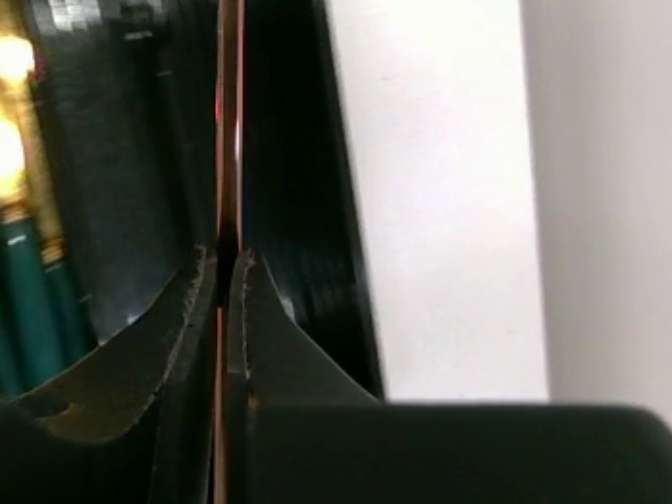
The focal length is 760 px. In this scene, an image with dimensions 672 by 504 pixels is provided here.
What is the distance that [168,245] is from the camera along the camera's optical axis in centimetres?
26.3

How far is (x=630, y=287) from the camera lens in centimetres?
35.7

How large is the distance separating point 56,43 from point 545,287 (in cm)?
26.0

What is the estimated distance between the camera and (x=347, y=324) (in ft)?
0.895

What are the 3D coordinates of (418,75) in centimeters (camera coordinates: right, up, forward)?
(3.3, 7.2, 30.8)

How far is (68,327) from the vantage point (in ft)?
0.807

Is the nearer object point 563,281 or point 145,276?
point 145,276

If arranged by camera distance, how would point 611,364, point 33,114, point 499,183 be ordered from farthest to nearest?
1. point 611,364
2. point 499,183
3. point 33,114

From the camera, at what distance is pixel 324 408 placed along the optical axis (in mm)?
35

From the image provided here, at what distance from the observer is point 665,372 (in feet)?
1.168

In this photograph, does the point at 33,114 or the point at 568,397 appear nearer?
the point at 33,114

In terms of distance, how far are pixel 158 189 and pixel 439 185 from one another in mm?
128

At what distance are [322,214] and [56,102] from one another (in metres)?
0.097

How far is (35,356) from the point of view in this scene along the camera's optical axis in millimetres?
240

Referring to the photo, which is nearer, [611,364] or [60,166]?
[60,166]

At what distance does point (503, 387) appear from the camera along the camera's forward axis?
0.382m

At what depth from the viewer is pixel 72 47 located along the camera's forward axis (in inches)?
8.97

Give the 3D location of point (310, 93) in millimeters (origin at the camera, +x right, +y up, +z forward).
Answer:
(-8, 51, 242)

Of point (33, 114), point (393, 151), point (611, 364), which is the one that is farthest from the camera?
point (611, 364)

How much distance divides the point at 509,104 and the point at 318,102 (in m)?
0.126

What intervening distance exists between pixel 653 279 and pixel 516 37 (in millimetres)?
120

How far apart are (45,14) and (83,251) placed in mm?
78

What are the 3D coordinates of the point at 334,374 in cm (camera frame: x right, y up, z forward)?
(0.0, -1.4, 8.9)
